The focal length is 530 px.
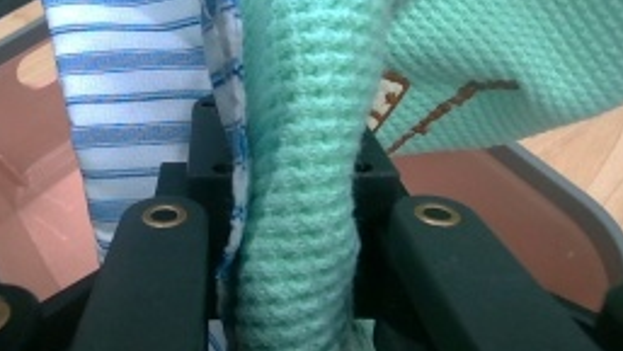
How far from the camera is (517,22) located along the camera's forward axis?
0.107 meters

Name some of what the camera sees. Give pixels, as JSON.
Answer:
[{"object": "blue-and-white striped cloth", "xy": [134, 56]}]

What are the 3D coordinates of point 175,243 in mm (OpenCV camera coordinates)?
(-18, 9, 69)

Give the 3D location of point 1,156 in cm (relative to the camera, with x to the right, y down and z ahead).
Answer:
(-17.8, -1.1, 28.0)

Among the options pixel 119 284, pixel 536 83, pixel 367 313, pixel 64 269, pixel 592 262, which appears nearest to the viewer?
pixel 119 284

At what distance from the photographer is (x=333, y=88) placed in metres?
0.077

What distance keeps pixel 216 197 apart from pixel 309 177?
0.054ft

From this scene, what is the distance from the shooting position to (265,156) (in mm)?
81

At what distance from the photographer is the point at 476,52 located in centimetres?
12.1

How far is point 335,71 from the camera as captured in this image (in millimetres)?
77

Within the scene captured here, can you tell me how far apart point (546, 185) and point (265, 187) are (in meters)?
0.171

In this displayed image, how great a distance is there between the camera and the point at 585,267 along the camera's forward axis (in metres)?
0.217

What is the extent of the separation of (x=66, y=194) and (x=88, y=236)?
0.104 ft

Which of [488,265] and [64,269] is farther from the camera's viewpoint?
[64,269]

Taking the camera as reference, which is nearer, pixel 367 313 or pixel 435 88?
pixel 367 313

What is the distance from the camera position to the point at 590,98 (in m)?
0.132

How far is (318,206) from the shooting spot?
7.9cm

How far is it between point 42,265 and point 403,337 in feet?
0.828
